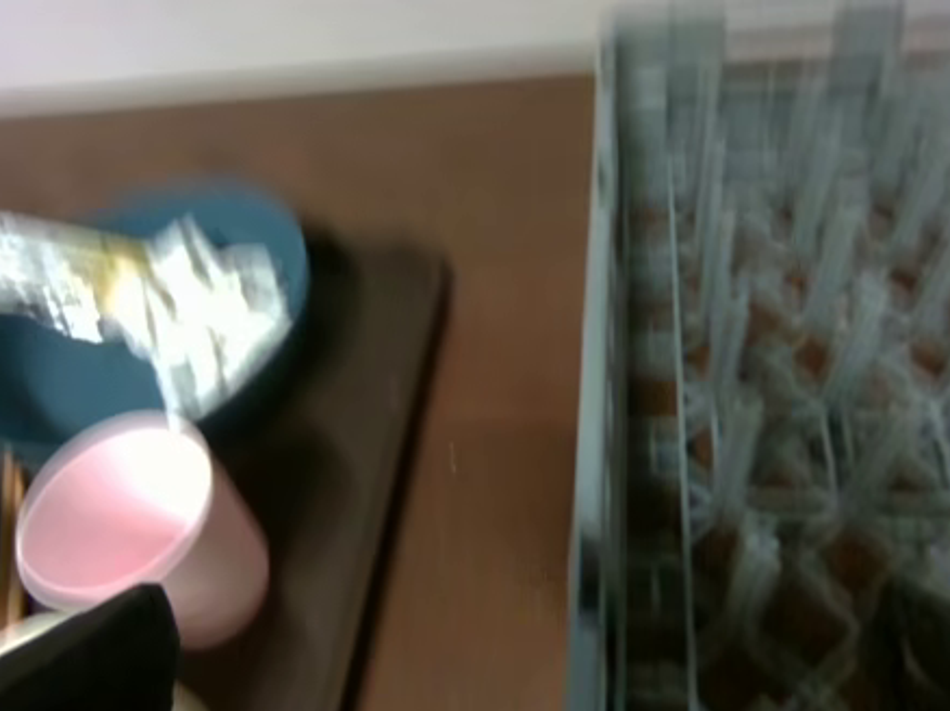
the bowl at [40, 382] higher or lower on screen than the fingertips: higher
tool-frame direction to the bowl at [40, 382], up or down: down
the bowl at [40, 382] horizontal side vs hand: left
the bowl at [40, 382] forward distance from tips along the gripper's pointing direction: 29.8 cm
